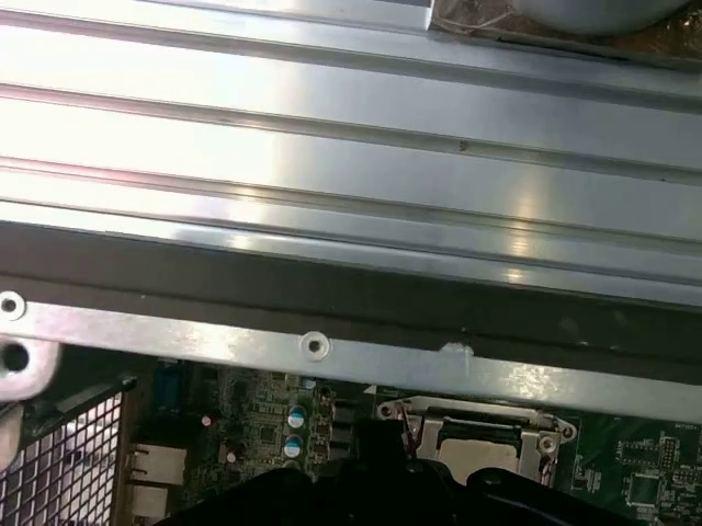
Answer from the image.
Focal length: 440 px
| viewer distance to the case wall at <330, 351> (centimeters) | 7.1 |
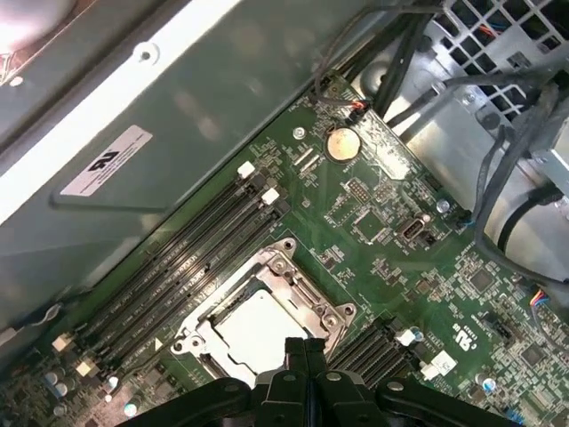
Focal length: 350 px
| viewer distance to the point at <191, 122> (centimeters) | 13.2 |
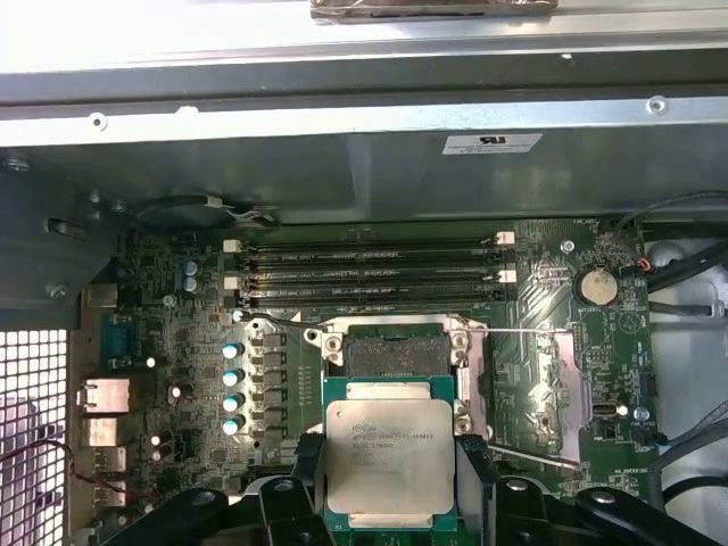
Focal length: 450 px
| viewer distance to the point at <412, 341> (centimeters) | 25.0 |
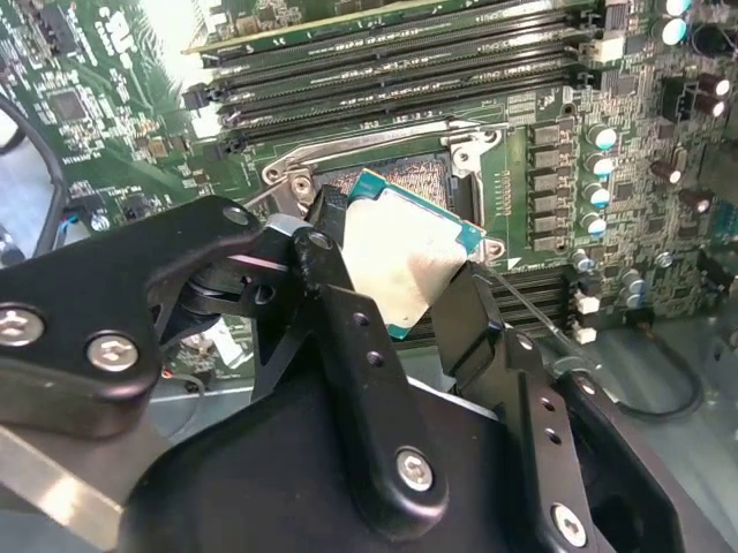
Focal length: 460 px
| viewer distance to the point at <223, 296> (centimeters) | 10.2 |
